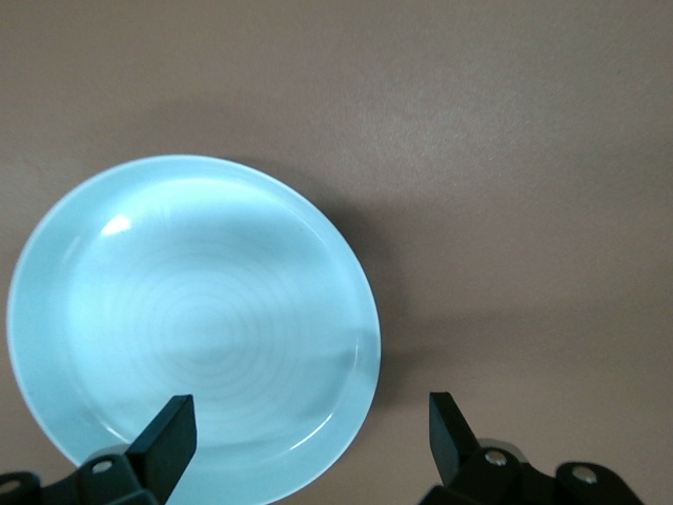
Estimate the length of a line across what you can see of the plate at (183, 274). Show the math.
True size ~ 18.8 cm
Edges: (21, 256), (370, 403)
Size in the image = sqrt((370 - 21)**2 + (403 - 256)**2) = 379 px
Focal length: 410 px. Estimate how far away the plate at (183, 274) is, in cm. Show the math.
Distance from the camera = focal length * true size / size in the image = 410 * 18.8 / 379 = 20.3 cm
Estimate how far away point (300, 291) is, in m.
0.21
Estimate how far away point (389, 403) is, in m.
0.22
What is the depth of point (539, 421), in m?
0.22
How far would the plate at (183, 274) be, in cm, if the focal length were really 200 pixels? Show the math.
Distance from the camera = focal length * true size / size in the image = 200 * 18.8 / 379 = 9.9 cm
